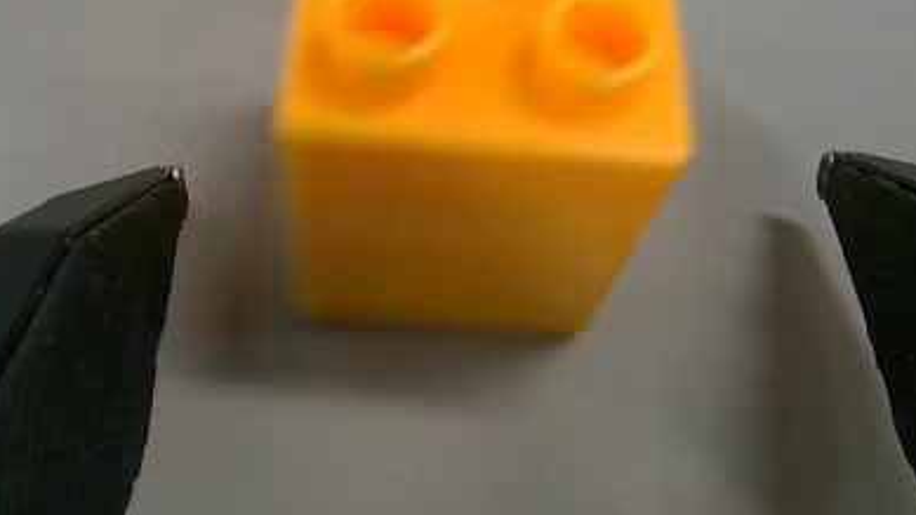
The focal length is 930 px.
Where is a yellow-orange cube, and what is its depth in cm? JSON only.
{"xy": [486, 109], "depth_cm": 7.2}
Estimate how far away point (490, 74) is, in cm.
7.4
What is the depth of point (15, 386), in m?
0.060
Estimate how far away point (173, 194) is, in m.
0.094
